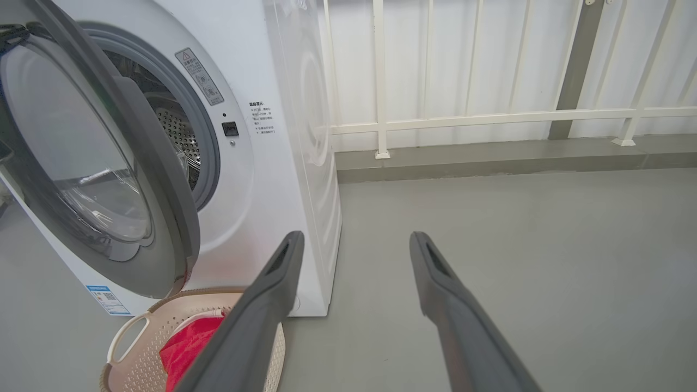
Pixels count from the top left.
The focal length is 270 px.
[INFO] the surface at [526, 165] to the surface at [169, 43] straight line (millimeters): 1294
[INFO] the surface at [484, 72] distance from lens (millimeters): 1140
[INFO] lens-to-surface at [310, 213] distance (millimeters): 495
